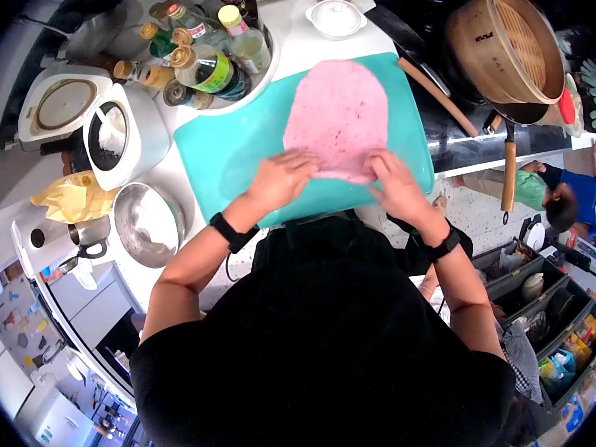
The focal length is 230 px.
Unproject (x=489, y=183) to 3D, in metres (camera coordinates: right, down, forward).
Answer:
(1.133, -0.238, 0.991)

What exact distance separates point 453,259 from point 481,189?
1.109 metres

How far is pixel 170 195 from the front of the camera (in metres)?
0.562

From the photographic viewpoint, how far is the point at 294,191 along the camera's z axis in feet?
1.243

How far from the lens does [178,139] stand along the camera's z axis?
20.93 inches

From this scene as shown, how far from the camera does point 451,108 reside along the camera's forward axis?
16.25 inches

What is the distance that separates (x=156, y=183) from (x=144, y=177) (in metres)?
0.048

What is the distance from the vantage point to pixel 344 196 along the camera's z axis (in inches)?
20.84

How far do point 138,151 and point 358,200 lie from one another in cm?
52.3

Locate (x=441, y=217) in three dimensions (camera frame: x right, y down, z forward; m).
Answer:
(0.241, -0.011, 0.332)

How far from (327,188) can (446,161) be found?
332 mm

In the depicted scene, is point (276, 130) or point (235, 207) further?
point (276, 130)

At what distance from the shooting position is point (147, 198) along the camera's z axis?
106.5 centimetres

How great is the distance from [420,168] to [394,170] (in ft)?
0.671

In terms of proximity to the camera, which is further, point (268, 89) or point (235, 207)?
point (268, 89)

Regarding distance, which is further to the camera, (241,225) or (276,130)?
(276,130)

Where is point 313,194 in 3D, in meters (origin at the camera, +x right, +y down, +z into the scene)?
(0.035, -0.069, 0.537)

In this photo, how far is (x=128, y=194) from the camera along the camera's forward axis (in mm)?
537

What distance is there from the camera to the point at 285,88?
1.563 ft

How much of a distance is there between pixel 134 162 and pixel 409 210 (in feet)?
1.869

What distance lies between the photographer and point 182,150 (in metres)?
0.539
